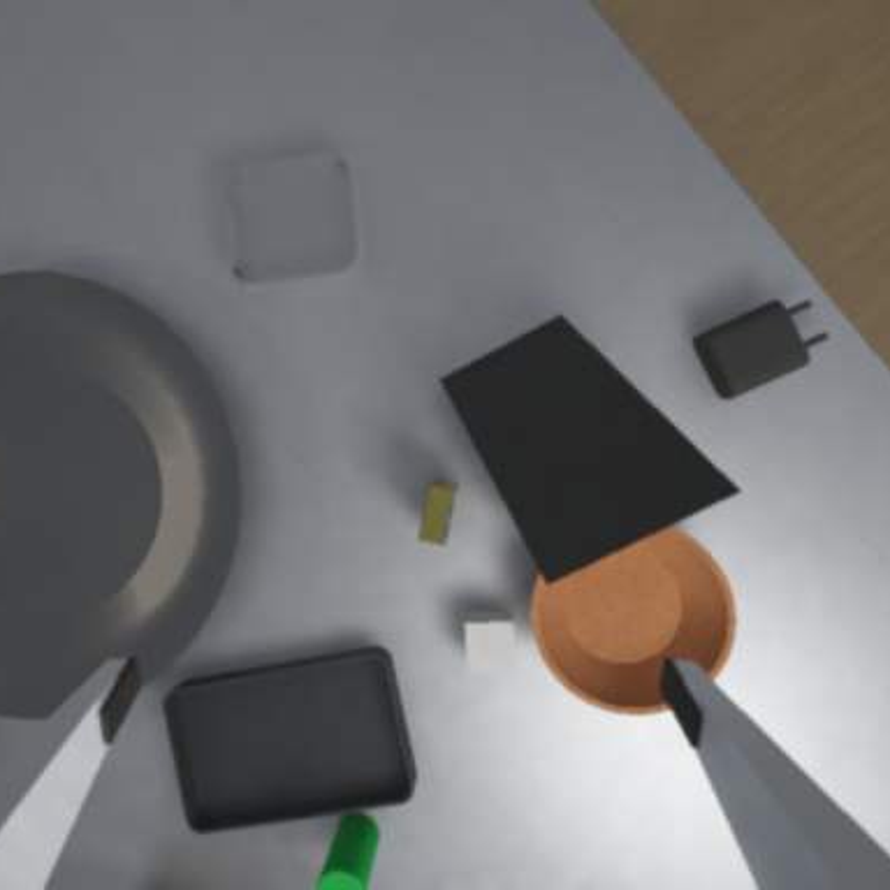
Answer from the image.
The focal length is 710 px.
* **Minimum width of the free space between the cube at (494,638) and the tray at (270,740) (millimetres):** 44 millimeters
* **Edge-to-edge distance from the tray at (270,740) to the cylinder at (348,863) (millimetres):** 8 millimeters
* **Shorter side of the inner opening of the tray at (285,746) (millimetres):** 82 millimeters
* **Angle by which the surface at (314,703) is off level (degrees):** 0°
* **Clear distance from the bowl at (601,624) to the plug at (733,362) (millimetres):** 76 millimeters
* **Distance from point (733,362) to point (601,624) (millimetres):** 156 millimeters
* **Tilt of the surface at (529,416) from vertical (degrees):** 36°
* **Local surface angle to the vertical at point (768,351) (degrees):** 90°
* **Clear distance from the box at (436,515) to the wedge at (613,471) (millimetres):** 18 millimeters
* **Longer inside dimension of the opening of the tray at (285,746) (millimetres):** 133 millimeters
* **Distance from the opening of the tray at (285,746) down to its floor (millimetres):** 16 millimeters
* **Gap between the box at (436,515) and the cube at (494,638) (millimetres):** 46 millimeters
